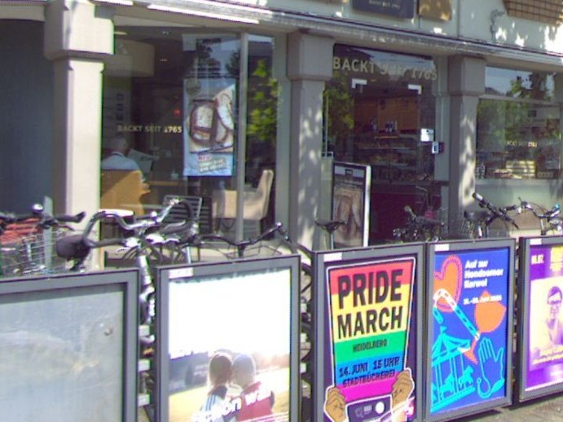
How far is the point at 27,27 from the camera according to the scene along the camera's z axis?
895 centimetres

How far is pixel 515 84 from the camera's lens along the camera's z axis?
493 inches

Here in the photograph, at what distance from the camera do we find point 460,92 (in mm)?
10366

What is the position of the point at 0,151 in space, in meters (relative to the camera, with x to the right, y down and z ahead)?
(-2.88, -0.61, 9.02)

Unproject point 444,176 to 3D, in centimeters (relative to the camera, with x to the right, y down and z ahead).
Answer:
(220, -45, 1069)

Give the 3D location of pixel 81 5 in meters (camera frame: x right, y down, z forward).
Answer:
(-1.78, -1.81, 7.67)

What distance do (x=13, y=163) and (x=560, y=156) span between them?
25.0 feet

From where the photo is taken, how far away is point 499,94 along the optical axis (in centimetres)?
1096

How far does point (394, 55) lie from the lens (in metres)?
11.3

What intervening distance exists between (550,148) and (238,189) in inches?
221

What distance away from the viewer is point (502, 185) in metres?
11.1

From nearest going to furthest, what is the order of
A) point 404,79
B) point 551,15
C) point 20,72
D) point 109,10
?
point 109,10 < point 20,72 < point 551,15 < point 404,79

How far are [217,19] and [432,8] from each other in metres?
2.91

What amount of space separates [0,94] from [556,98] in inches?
303

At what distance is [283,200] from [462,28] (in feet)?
10.7

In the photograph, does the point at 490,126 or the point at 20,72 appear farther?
the point at 490,126

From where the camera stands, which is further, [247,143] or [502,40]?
[502,40]

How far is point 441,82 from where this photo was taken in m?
10.6

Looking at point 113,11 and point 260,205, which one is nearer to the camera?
point 113,11

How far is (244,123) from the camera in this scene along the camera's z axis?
8893 mm

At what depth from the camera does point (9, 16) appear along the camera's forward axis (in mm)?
8849

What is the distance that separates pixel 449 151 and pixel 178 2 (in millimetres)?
4327

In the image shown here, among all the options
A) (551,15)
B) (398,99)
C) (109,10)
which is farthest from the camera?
(398,99)
